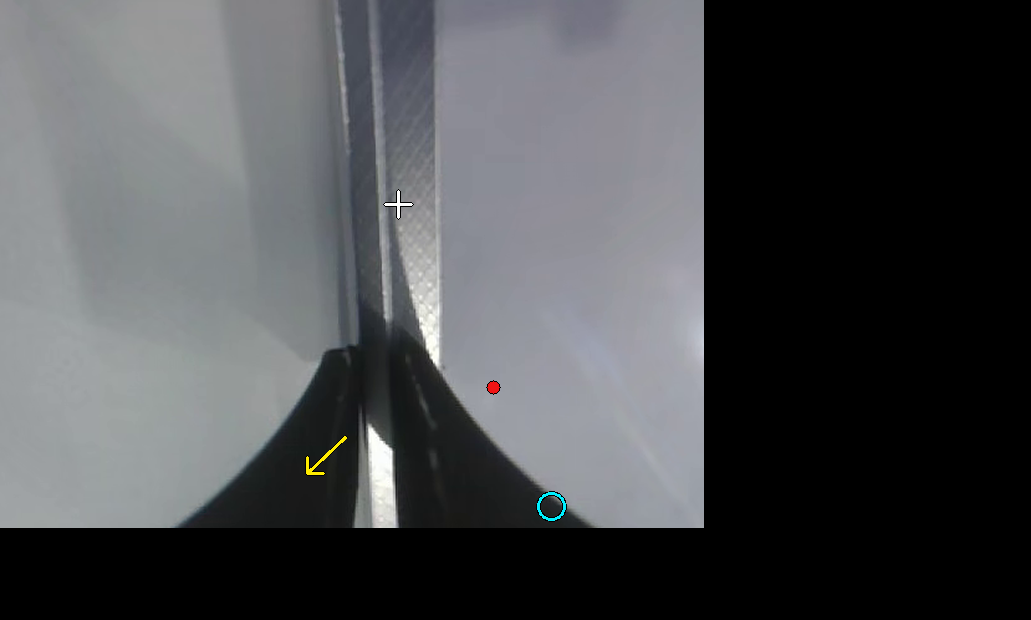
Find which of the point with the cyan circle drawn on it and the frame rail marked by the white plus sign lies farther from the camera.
The frame rail marked by the white plus sign.
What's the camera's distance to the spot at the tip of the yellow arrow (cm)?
7.8 cm.
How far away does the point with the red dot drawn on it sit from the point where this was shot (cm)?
12.9 cm.
